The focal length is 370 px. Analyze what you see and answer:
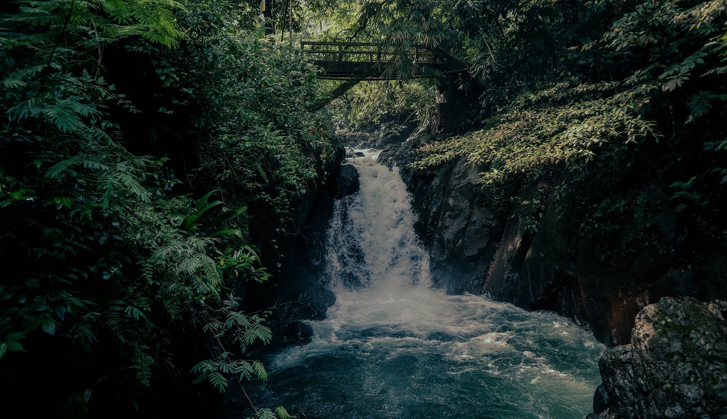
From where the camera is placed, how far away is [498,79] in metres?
10.6

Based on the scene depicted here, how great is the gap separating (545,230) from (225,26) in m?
7.68

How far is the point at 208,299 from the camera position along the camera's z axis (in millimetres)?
3672

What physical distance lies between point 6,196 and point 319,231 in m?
10.6

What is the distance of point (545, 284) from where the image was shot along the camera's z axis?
332 inches

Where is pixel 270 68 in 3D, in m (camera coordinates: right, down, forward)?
(-1.59, -2.41, 6.27)

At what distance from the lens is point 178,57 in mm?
4578

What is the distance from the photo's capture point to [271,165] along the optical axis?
6238mm

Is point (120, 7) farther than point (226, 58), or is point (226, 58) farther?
point (226, 58)

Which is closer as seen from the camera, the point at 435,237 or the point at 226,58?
the point at 226,58

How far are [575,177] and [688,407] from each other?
444 centimetres

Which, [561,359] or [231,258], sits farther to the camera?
[561,359]

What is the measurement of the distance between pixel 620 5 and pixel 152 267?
9.08 meters

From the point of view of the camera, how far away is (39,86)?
2.37 m

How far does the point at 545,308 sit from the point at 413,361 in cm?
375

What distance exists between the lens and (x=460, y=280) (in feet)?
35.8

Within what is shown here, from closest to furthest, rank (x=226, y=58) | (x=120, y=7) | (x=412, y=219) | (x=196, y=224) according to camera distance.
(x=120, y=7) → (x=196, y=224) → (x=226, y=58) → (x=412, y=219)

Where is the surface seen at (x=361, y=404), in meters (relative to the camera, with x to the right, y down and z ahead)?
(-0.03, 3.10, 5.84)

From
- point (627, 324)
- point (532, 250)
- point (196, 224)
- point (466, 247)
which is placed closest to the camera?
point (196, 224)

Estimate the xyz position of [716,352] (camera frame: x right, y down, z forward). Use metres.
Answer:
(3.87, 1.58, 4.03)

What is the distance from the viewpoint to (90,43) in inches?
119

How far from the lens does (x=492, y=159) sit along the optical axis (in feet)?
28.4

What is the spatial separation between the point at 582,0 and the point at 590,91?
7.21ft
